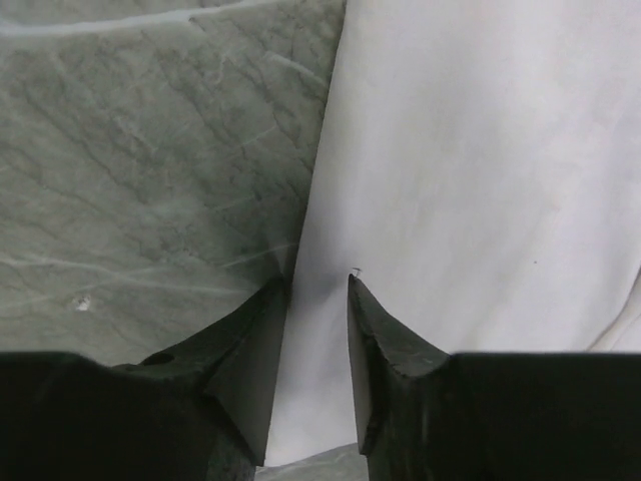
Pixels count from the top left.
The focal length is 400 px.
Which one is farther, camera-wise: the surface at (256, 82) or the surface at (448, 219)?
surface at (448, 219)
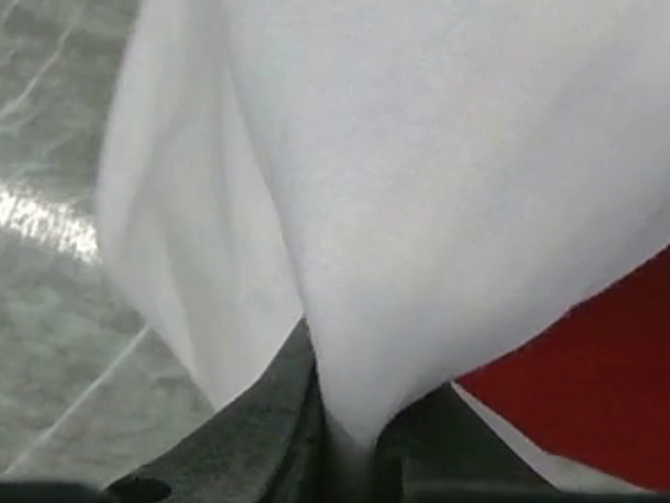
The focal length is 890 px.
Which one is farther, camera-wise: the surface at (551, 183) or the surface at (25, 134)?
surface at (25, 134)
